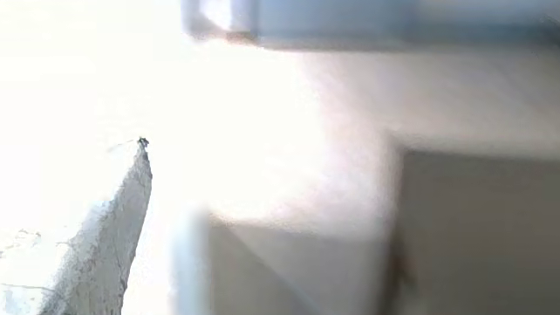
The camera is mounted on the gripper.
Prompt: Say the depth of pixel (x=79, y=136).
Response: roughly 1.57 metres

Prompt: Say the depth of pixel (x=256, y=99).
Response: roughly 1.82 metres

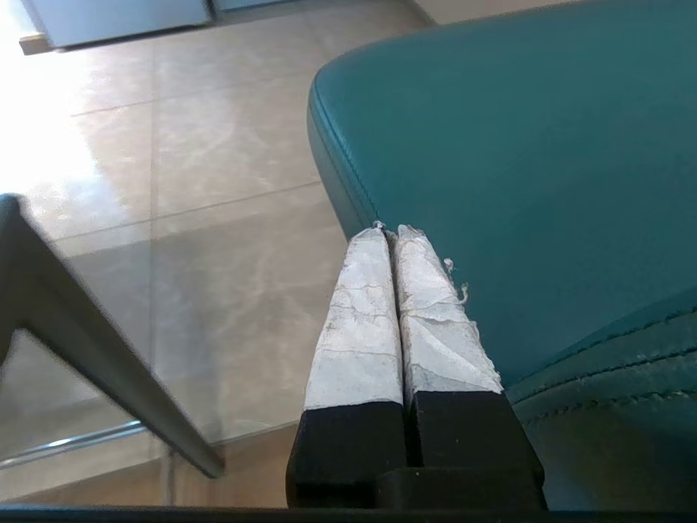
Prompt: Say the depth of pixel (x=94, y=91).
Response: roughly 1.61 metres

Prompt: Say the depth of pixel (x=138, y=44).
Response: roughly 1.85 metres

